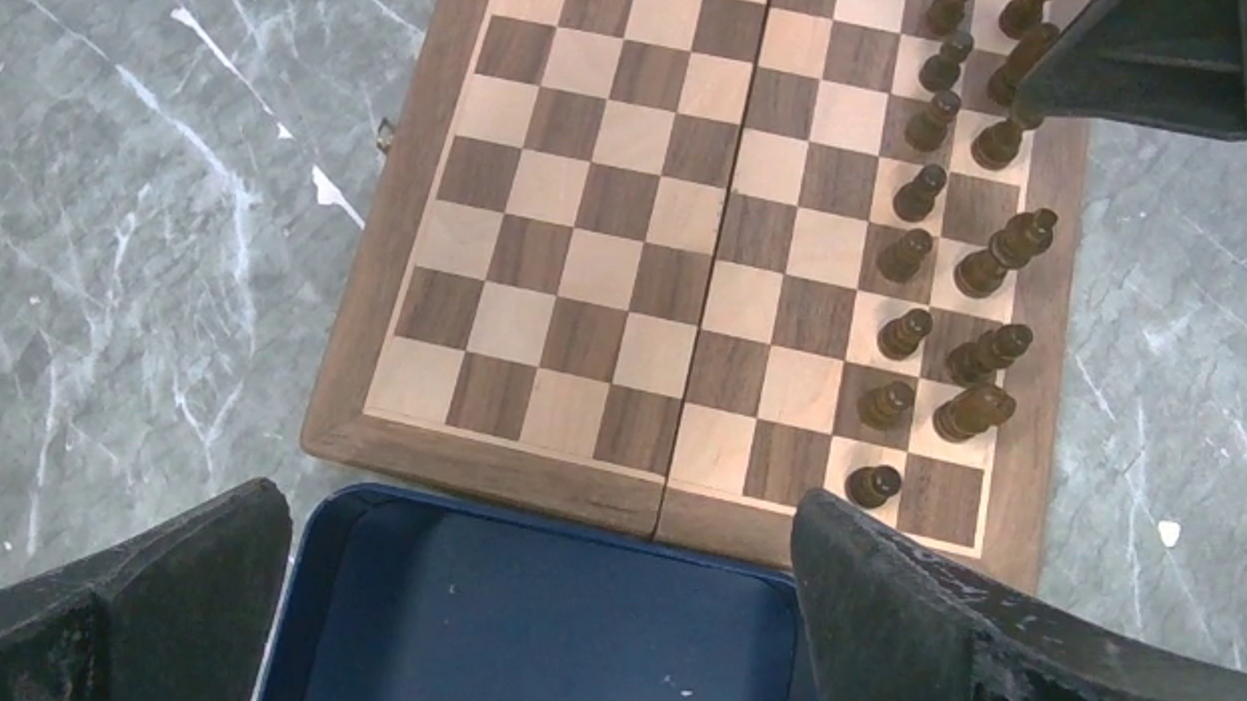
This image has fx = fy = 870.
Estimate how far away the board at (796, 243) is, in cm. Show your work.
Actual span ≈ 28.5 cm
Opposite edges: (387, 165), (1065, 295)
Span in the image = √((1065 - 387)² + (295 - 165)²) = 690 px
Depth = focal length · actual span / span in the image = 870 · 28.5 / 690 = 35.9 cm
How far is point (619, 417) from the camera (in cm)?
33.8
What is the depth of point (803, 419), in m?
0.336
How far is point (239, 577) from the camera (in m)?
0.129
